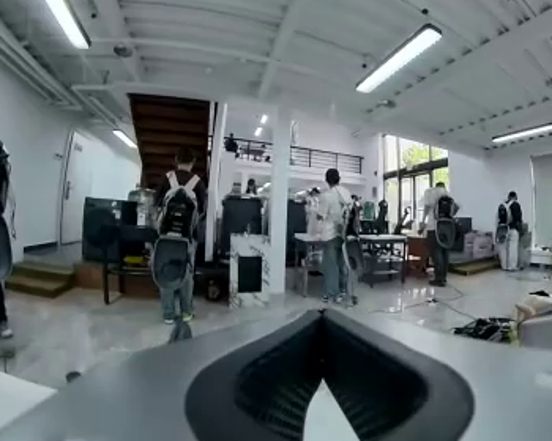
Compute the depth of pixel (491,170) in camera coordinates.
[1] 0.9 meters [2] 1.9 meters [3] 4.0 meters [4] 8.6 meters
3
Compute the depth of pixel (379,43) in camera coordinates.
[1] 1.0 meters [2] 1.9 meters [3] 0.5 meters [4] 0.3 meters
2
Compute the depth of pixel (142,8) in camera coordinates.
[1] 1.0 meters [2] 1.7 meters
2
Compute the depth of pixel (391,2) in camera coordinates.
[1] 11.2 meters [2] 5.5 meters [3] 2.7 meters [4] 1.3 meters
4
